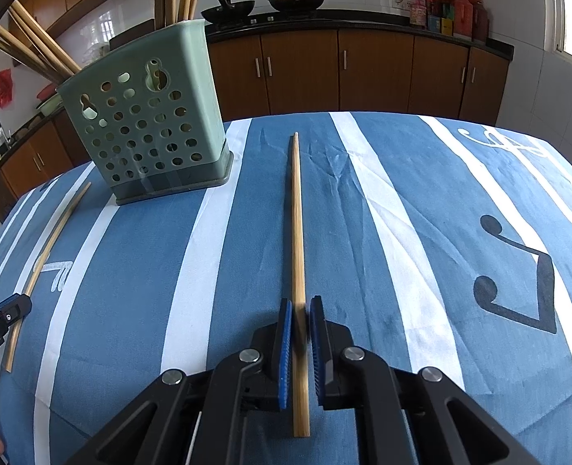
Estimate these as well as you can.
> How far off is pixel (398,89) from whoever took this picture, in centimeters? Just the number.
113.6
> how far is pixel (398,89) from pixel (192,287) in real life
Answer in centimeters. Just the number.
146.0
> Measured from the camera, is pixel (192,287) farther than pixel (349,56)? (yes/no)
No
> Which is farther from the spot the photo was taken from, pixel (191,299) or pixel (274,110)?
pixel (274,110)
